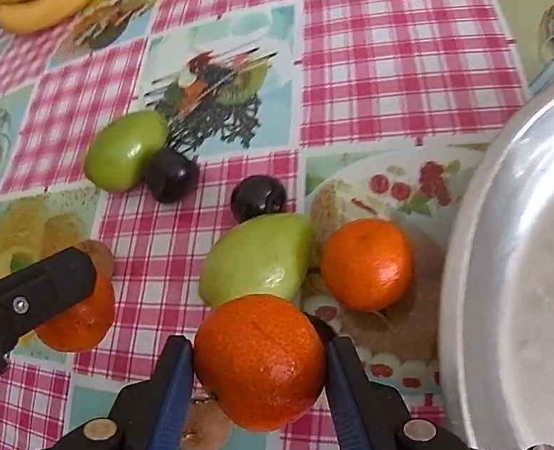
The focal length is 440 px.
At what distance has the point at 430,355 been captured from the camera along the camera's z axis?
16.6 centimetres

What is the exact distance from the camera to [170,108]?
0.272m

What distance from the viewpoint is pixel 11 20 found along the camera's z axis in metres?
0.390

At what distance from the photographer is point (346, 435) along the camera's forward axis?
9.2cm

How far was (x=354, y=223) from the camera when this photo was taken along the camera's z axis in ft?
0.560

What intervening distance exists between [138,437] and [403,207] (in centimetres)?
15.5

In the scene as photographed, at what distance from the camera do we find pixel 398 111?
21.6 centimetres

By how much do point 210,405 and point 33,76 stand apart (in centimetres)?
35.3

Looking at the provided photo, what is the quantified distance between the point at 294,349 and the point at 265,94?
0.576 feet

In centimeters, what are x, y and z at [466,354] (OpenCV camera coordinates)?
(6.6, 4.4, 13.5)

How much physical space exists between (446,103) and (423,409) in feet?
0.487

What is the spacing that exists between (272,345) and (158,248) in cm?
13.6

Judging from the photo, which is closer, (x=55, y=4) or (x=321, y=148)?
(x=321, y=148)

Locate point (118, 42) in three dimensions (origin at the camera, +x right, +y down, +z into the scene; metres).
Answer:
(-0.129, -0.153, 0.323)

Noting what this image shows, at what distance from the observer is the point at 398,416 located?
8.6cm

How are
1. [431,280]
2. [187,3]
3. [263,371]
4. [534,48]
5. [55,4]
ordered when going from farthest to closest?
[55,4] → [187,3] → [534,48] → [431,280] → [263,371]

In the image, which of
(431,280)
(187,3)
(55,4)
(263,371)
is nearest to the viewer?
(263,371)

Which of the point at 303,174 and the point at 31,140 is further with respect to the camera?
the point at 31,140

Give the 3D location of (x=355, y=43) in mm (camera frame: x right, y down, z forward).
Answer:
(48, -108, 242)

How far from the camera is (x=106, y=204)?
0.257 metres

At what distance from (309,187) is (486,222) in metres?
0.090

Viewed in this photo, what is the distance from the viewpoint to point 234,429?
17.8 cm
